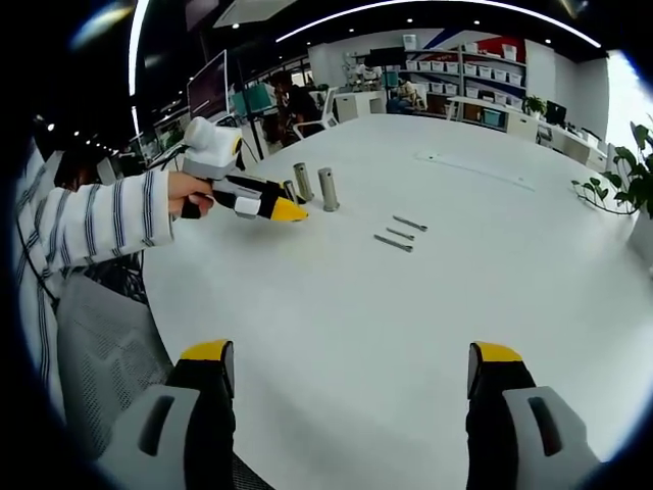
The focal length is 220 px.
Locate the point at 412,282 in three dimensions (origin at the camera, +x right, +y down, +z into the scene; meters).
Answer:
(0.072, 0.034, 0.210)

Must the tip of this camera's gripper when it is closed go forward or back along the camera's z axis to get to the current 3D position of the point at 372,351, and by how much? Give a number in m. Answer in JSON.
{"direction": "forward", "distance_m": 0.039}

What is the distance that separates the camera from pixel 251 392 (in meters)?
0.146

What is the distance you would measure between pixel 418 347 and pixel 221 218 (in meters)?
0.391

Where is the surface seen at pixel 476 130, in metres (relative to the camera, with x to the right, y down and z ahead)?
(0.540, -0.475, 0.642)

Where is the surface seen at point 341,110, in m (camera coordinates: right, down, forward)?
(-0.009, -2.219, 2.961)

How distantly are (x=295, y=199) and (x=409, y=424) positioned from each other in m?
0.292

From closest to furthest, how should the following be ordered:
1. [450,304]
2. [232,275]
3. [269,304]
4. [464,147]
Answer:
[450,304]
[269,304]
[232,275]
[464,147]

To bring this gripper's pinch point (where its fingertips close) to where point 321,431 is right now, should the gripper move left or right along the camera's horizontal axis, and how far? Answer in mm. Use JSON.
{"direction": "left", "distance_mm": 19}

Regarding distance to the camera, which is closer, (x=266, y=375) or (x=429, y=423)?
(x=429, y=423)

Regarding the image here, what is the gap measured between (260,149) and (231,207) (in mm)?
1858

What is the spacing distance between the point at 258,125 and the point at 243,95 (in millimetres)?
457

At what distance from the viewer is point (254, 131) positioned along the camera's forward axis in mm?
1577

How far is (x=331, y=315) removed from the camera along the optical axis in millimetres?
196

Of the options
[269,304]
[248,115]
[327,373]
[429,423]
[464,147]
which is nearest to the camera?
[429,423]

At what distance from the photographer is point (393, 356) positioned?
158 millimetres

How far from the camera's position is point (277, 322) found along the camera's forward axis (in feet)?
0.650

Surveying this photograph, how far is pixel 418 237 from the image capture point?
255 millimetres

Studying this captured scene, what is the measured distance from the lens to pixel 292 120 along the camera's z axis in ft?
6.255

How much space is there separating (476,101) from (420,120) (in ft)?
8.105

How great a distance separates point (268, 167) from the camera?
531mm

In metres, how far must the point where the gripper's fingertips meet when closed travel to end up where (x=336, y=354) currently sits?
0.051

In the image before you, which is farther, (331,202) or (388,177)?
(388,177)

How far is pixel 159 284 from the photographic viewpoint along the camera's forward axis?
26.4cm

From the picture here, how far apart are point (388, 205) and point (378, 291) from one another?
0.505ft

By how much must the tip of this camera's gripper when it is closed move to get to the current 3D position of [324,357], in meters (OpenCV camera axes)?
(-0.018, 0.030, 0.041)

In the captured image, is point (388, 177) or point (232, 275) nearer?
point (232, 275)
